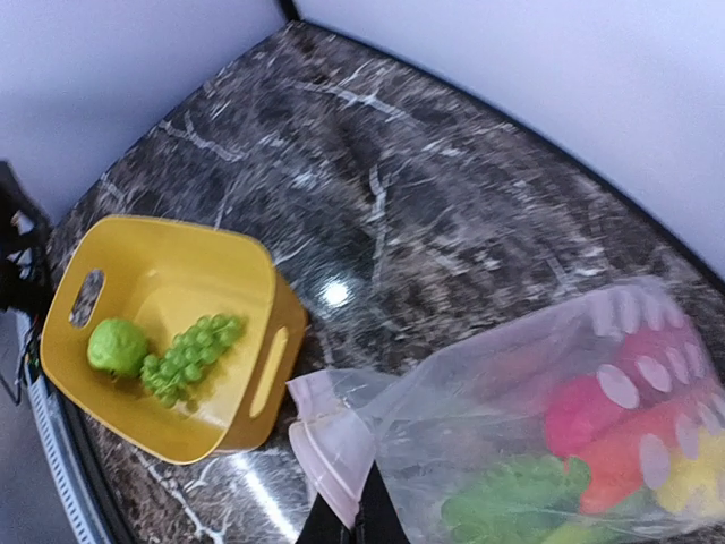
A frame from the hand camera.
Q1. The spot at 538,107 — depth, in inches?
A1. 16.8 in

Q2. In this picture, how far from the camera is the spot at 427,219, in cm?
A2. 42.9 cm

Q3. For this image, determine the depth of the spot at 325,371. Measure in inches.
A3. 15.1 in

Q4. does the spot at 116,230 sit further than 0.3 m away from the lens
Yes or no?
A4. Yes

